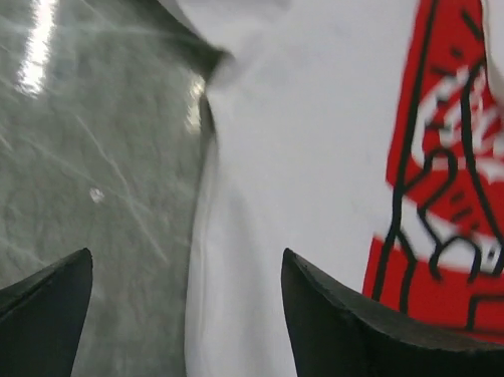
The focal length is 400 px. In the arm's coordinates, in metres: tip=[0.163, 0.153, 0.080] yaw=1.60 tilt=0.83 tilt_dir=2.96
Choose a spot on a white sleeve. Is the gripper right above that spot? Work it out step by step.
White sleeve: at (225, 7)
Spot straight below the gripper: (160, 235)
Error right in the picture ≈ 0.036 m
Error up in the picture ≈ 0.126 m
Picture right, in the arm's axes = (cos(yaw), sin(yaw)) = (cos(1.60), sin(1.60)) = (-0.029, 1.000)
Picture up, in the arm's axes = (-sin(yaw), cos(yaw)) = (-1.000, -0.029)
Move = error right · picture right + error up · picture up = 0.036 · (-0.029, 1.000) + 0.126 · (-1.000, -0.029) = (-0.127, 0.032) m
Target = tip + move = (0.163, 0.153) + (-0.127, 0.032) = (0.036, 0.185) m
Length of the move = √((-0.127)² + 0.032²) = 0.131 m
Lined up (within 0.02 m)? 0.131 ≥ 0.02, so no
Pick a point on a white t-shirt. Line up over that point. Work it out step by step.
White t-shirt: at (361, 152)
Spot straight below the gripper: (160, 235)
Error right in the picture ≈ 0.124 m
Error up in the picture ≈ 0.048 m
Picture right, in the arm's axes = (cos(yaw), sin(yaw)) = (cos(1.60), sin(1.60)) = (-0.029, 1.000)
Picture up, in the arm's axes = (-sin(yaw), cos(yaw)) = (-1.000, -0.029)
Move = error right · picture right + error up · picture up = 0.124 · (-0.029, 1.000) + 0.048 · (-1.000, -0.029) = (-0.052, 0.123) m
Target = tip + move = (0.163, 0.153) + (-0.052, 0.123) = (0.111, 0.276) m
Length of the move = √((-0.052)² + 0.123²) = 0.134 m
Lined up to begin with (within 0.02 m)? 0.134 ≥ 0.02, so no
